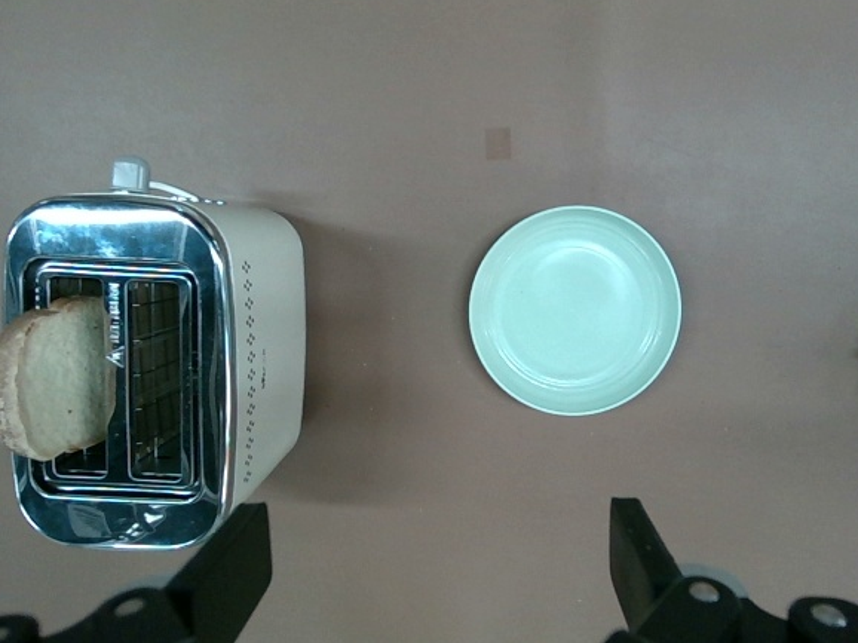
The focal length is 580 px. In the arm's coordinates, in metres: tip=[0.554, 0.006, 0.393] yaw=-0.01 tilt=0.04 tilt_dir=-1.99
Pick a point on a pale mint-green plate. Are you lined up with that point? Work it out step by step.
Pale mint-green plate: at (575, 305)
Spot straight below the gripper: (475, 312)
Offset right in the picture ~ 0.096 m
Offset up in the picture ~ 0.003 m
Picture right, in the arm's axes = (cos(yaw), sin(yaw)) = (cos(-0.01), sin(-0.01)) = (1.000, -0.010)
Picture up, in the arm's axes = (-sin(yaw), cos(yaw)) = (0.010, 1.000)
Move = offset right * picture right + offset up * picture up = 0.096 * (1.000, -0.010) + 0.003 * (0.010, 1.000) = (0.096, 0.002) m
Goal = tip + move = (0.554, 0.006) + (0.096, 0.002) = (0.650, 0.008) m
Length of the move = sqrt(0.096**2 + 0.002**2) = 0.096 m
Lined up (within 0.02 m)? 0.096 >= 0.02, so no
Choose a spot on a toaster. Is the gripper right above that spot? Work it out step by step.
Toaster: at (196, 278)
Spot straight below the gripper: (475, 312)
Offset right in the picture ~ -0.180 m
Offset up in the picture ~ 0.050 m
Picture right, in the arm's axes = (cos(yaw), sin(yaw)) = (cos(-0.01), sin(-0.01)) = (1.000, -0.010)
Picture up, in the arm's axes = (-sin(yaw), cos(yaw)) = (0.010, 1.000)
Move = offset right * picture right + offset up * picture up = -0.180 * (1.000, -0.010) + 0.050 * (0.010, 1.000) = (-0.179, 0.052) m
Goal = tip + move = (0.554, 0.006) + (-0.179, 0.052) = (0.375, 0.058) m
Length of the move = sqrt((-0.179)**2 + 0.052**2) = 0.186 m
Lined up (within 0.02 m)? 0.186 >= 0.02, so no
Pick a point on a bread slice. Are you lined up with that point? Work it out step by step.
Bread slice: at (57, 374)
Spot straight below the gripper: (475, 312)
Offset right in the picture ~ -0.266 m
Offset up in the picture ~ -0.010 m
Picture right, in the arm's axes = (cos(yaw), sin(yaw)) = (cos(-0.01), sin(-0.01)) = (1.000, -0.010)
Picture up, in the arm's axes = (-sin(yaw), cos(yaw)) = (0.010, 1.000)
Move = offset right * picture right + offset up * picture up = -0.266 * (1.000, -0.010) + (-0.010) * (0.010, 1.000) = (-0.266, -0.007) m
Goal = tip + move = (0.554, 0.006) + (-0.266, -0.007) = (0.288, -0.001) m
Length of the move = sqrt((-0.266)**2 + (-0.007)**2) = 0.266 m
Lined up (within 0.02 m)? 0.266 >= 0.02, so no
